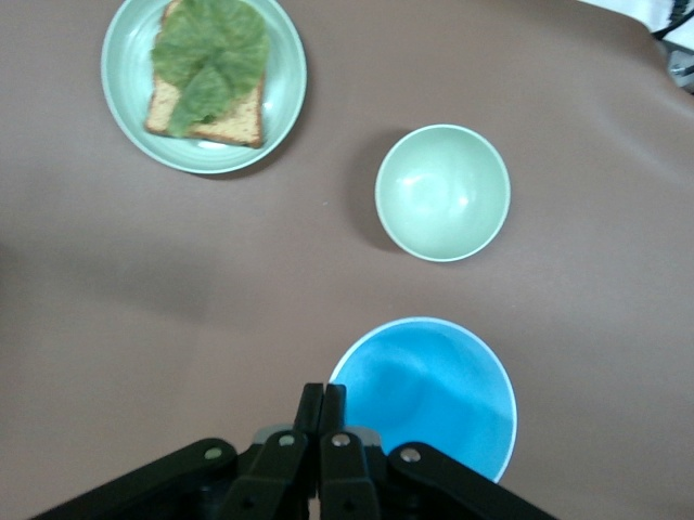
### Answer this for the image: the surface at [482, 423] closer to the camera than the bright sky-blue cup at [427, 389]? True or false?
true

### Identify whichever of the surface at [118, 324] and the surface at [344, 444] lies farther from the camera.
the surface at [118, 324]

### How far is the bright sky-blue cup at [427, 389] from the surface at [344, 444]?
104mm

### Can you measure the surface at [576, 139] to the surface at [482, 423]?
420mm

### Give the depth of the surface at [211, 204] relative to the camera.
453mm

